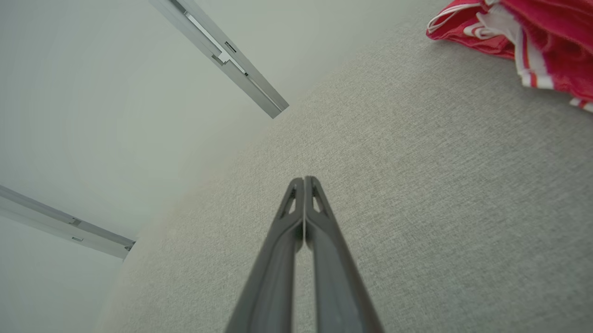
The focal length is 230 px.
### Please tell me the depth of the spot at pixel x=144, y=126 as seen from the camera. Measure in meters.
0.750 m

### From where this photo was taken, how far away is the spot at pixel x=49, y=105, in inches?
26.5 in

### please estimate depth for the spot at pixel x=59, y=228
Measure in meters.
0.905 m

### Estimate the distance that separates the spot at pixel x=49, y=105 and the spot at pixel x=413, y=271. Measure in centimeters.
102.2 cm

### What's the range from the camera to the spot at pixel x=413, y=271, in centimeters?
14.4 cm

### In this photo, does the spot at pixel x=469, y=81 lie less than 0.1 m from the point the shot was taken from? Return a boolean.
False

